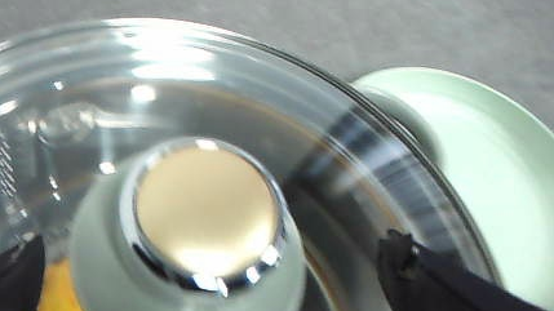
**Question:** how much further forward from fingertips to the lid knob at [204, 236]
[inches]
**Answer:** 0.7

